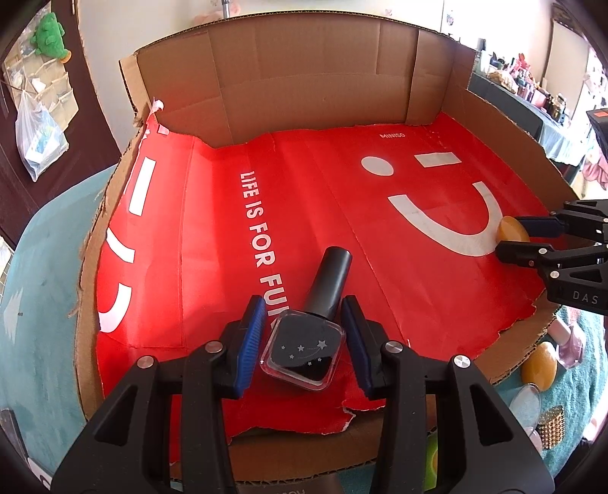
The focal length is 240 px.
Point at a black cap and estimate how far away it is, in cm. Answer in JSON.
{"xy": [330, 281], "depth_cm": 11.9}
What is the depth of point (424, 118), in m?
0.25
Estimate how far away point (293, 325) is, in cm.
10.2
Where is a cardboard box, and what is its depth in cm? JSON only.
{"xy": [304, 83], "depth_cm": 19.3}
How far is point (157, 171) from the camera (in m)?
0.15
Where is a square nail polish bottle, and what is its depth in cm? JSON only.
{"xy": [304, 353], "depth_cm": 9.5}
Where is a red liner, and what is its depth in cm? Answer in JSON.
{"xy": [213, 236], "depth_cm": 15.4}
